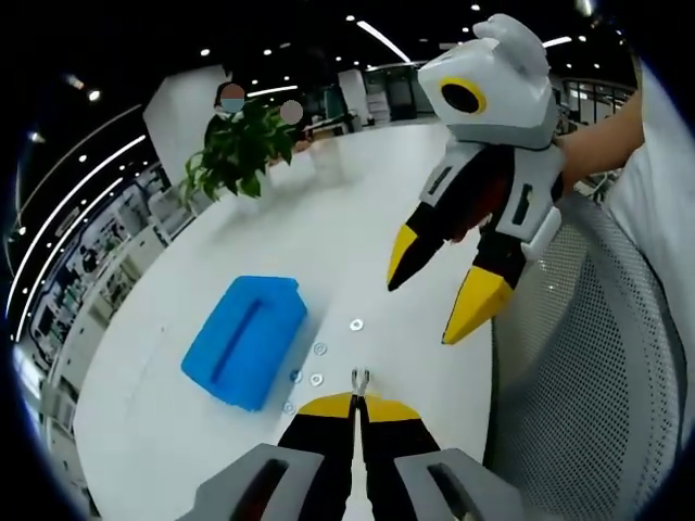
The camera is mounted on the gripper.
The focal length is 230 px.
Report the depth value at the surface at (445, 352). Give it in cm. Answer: I'd estimate 22.2 centimetres.
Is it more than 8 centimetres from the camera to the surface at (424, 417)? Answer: Yep
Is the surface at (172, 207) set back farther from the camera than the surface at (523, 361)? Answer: Yep
